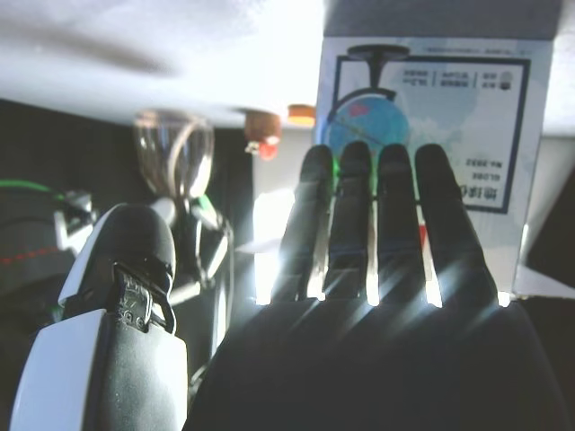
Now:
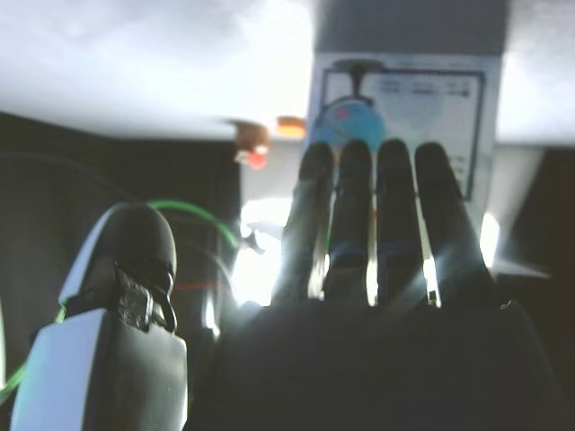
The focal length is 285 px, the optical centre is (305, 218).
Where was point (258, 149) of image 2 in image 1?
[269, 140]
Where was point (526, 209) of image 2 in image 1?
[558, 206]
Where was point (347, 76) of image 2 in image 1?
[364, 65]
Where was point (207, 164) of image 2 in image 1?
[219, 153]
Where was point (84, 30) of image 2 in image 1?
[69, 16]
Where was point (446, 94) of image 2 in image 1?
[482, 86]
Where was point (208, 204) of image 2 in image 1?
[220, 193]
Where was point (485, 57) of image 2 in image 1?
[532, 42]
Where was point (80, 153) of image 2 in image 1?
[91, 141]
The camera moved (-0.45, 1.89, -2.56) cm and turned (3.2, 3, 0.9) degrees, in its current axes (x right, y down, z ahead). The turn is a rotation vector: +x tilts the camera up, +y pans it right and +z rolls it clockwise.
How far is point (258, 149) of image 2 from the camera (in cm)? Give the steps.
Same point in image 1: (269, 140)
Lens distortion: small
Corrected for the turn = (269, 140) rotated by (-3.2, -3, -0.9) degrees = (253, 157)
Parallax in y = 157 - 149 = 8 px, too small to triangulate
Estimated depth ≈ 51.7 cm
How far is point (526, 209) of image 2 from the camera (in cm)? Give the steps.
Same point in image 1: (558, 206)
Lens distortion: too large to triangulate
Estimated depth ≈ 58.1 cm
